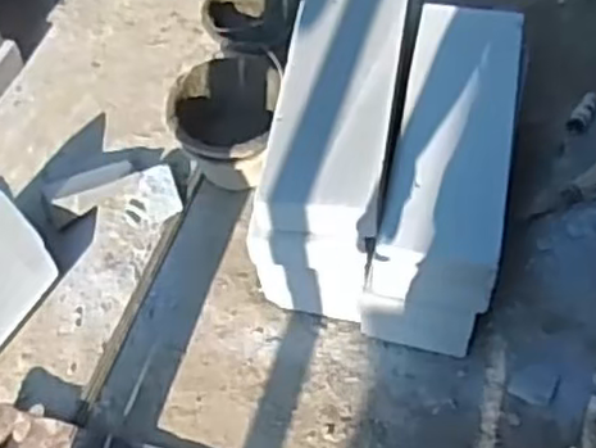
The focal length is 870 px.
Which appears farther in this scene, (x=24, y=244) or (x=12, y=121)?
(x=12, y=121)

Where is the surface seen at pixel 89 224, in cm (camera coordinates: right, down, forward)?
(-43.1, 0.0, 180.9)

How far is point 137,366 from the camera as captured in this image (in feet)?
5.329

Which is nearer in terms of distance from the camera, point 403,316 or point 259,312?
point 403,316

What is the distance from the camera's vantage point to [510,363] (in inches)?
61.16

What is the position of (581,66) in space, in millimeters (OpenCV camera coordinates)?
(632, -352, 1916)

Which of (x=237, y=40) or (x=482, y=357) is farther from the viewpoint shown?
(x=237, y=40)

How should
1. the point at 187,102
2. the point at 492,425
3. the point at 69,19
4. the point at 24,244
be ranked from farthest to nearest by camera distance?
the point at 69,19 > the point at 187,102 > the point at 24,244 > the point at 492,425

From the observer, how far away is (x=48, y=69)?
2069 mm

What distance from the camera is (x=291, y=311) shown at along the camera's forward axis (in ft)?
5.406

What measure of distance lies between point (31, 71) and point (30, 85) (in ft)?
0.145

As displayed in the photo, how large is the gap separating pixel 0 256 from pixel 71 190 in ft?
0.739

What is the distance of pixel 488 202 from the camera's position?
140.0 cm

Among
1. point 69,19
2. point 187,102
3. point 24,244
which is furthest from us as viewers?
point 69,19

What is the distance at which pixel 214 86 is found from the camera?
181.9 cm

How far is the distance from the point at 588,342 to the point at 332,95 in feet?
2.082

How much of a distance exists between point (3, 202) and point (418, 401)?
842mm

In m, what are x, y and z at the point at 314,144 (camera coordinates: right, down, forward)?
(0.027, -0.129, 1.414)

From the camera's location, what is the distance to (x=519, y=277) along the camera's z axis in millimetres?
1641

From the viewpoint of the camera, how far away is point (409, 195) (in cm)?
142.9

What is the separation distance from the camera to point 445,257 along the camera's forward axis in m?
1.373

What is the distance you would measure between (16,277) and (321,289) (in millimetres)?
584

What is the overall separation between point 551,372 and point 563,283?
0.606ft
